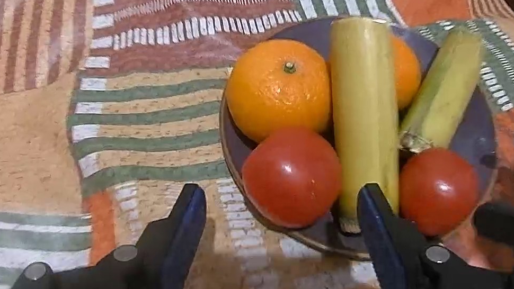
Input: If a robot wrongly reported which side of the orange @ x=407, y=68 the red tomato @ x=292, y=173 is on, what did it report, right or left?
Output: Right
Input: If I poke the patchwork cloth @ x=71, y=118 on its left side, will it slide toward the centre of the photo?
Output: Yes
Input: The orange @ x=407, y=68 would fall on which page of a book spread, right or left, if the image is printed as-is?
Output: Right
